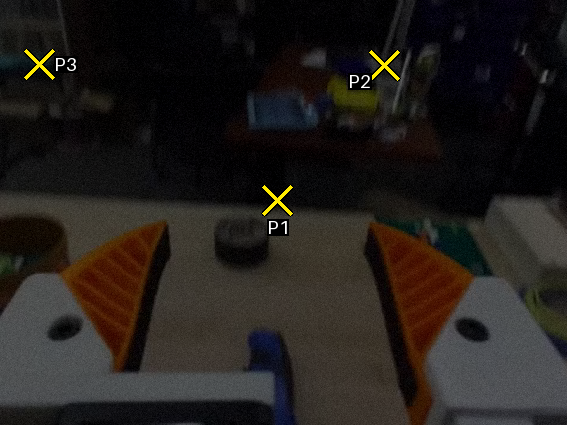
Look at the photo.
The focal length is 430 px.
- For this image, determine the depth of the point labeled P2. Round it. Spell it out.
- Six feet
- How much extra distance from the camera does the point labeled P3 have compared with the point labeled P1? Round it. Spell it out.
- Six feet
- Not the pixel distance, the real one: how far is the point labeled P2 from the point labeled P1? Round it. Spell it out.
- Three feet
